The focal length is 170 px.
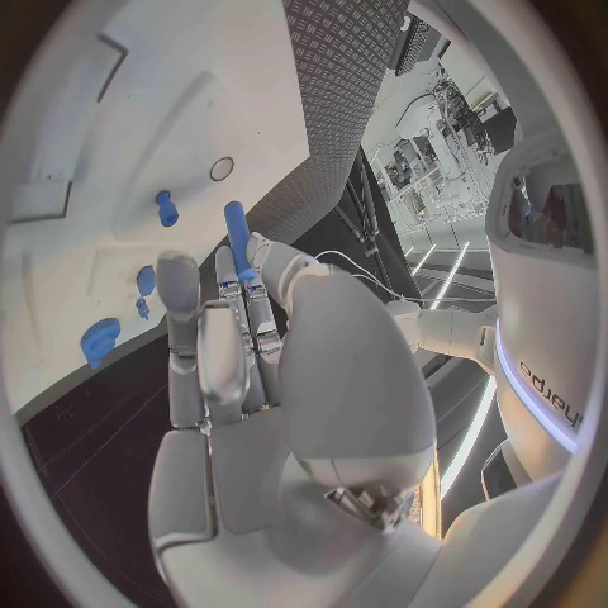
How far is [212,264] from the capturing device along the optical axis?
282 millimetres

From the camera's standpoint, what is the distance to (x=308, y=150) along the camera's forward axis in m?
0.182

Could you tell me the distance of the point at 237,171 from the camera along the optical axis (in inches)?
5.27

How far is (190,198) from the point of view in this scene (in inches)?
4.57

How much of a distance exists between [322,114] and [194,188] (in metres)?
0.140

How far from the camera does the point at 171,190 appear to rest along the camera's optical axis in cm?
9.4

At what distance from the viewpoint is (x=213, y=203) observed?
0.482 ft

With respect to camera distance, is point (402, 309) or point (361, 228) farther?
point (361, 228)

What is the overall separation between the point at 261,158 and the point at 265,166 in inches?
0.58

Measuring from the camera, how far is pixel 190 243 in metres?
0.175

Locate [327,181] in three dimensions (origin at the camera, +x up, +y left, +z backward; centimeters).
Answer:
(20.1, -6.2, -31.4)

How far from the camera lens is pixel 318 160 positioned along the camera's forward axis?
0.220 metres

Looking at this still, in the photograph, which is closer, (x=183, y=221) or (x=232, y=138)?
(x=232, y=138)

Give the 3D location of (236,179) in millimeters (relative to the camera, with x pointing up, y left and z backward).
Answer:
(96, 59, -142)

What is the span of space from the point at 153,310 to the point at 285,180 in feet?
0.905

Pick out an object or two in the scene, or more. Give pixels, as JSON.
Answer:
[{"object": "slim blue cylindrical peg", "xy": [236, 237]}]

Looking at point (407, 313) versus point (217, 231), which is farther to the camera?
point (407, 313)

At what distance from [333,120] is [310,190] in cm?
15.6
